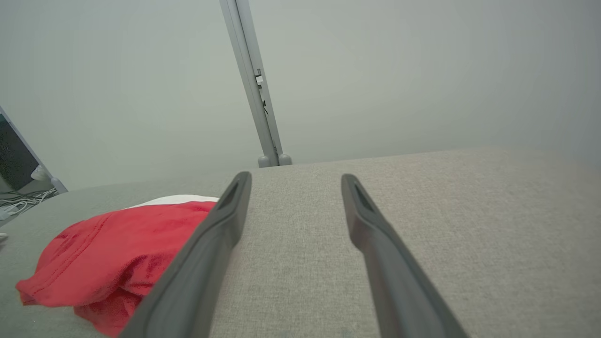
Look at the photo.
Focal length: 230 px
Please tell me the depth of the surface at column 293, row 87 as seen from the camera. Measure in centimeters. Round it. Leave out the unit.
61
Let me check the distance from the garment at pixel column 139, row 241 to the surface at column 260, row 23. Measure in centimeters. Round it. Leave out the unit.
54
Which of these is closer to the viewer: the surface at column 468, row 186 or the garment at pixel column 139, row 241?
garment at pixel column 139, row 241
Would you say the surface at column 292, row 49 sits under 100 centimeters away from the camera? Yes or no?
Yes
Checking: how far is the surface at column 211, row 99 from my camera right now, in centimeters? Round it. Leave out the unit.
66
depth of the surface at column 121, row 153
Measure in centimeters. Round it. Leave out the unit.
81
